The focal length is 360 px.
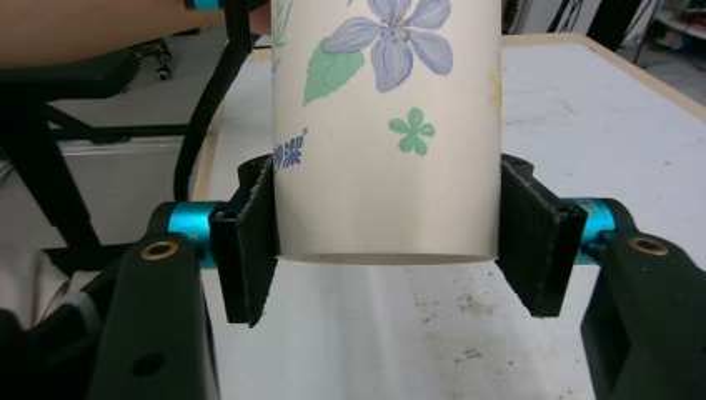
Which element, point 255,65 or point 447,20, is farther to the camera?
point 255,65

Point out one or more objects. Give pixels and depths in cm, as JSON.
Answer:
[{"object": "cup", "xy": [387, 125], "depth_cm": 7.9}]

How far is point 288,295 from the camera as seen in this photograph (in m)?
0.229

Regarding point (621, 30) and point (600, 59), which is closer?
point (600, 59)

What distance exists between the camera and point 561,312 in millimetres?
223

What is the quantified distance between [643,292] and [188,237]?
0.290ft

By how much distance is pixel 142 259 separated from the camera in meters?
0.067

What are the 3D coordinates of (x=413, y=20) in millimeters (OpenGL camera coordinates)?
(13, 39, -79)

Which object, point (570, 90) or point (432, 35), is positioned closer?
point (432, 35)

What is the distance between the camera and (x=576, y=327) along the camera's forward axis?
216 mm

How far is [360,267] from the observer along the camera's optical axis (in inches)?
9.64

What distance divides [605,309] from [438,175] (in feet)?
0.138

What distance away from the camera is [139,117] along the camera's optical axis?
1484 mm

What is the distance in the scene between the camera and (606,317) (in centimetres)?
7.1

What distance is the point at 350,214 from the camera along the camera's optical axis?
0.259ft

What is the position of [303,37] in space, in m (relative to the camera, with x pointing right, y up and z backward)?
(-0.011, 0.038, -0.085)

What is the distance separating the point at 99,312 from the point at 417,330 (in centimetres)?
17.8

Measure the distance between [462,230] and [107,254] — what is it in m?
0.580
